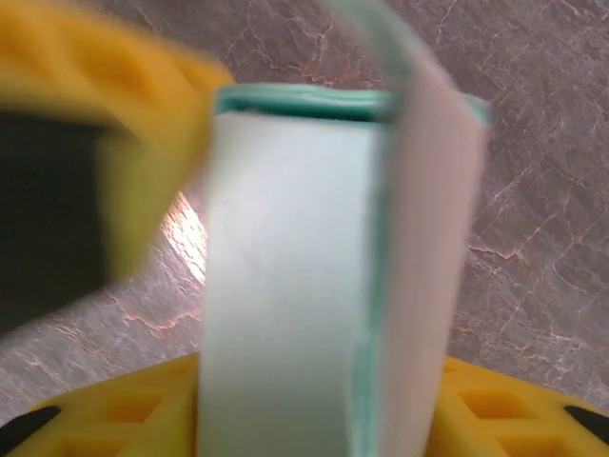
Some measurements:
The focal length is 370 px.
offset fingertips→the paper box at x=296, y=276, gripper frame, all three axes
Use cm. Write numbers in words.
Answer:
left by zero centimetres / up by four centimetres / back by two centimetres
